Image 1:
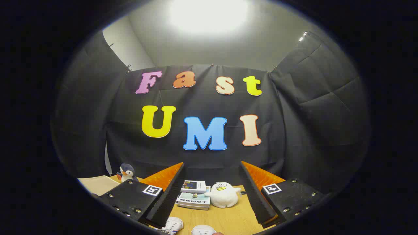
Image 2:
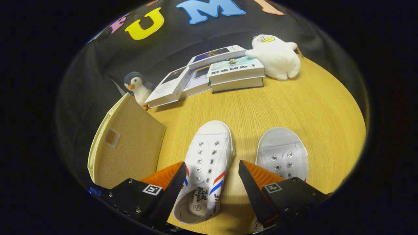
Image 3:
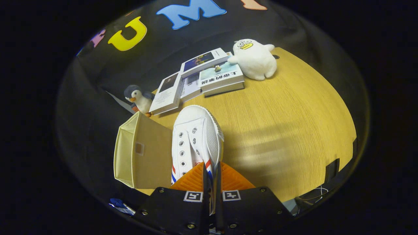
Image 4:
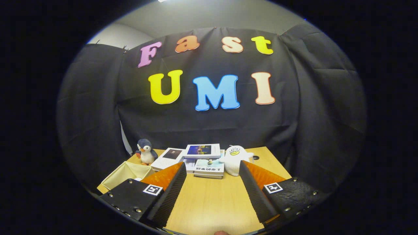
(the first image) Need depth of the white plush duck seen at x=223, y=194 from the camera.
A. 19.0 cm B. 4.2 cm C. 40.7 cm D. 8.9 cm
C.
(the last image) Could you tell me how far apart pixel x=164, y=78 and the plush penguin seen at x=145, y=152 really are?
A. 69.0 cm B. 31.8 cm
A.
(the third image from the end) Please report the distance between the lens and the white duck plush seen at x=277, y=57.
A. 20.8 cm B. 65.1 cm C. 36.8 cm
A.
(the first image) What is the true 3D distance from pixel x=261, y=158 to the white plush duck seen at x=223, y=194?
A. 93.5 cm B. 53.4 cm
B.
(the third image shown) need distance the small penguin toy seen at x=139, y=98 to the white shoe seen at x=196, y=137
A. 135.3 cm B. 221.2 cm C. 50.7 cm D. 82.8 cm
C.
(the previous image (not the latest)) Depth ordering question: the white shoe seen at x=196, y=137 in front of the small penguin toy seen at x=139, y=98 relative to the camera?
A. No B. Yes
B.
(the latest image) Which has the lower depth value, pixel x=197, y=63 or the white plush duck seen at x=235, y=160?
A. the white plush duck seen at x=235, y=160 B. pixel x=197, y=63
A.
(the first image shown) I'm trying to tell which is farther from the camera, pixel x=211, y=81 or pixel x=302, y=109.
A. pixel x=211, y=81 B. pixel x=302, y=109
A.
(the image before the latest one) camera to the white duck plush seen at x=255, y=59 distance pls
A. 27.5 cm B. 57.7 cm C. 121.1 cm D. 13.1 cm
A.
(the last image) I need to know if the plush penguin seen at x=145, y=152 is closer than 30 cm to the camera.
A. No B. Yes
A.
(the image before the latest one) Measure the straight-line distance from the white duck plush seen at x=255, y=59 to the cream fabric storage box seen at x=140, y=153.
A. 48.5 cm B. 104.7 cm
A.
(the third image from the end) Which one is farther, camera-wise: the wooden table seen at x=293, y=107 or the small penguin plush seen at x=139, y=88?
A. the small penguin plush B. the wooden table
A.
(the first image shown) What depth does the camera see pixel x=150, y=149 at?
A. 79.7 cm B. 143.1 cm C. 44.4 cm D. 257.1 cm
A.
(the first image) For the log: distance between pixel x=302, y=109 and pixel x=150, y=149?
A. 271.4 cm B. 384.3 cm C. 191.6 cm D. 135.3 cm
D.
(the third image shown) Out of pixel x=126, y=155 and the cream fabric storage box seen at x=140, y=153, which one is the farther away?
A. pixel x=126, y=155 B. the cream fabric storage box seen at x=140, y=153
A.
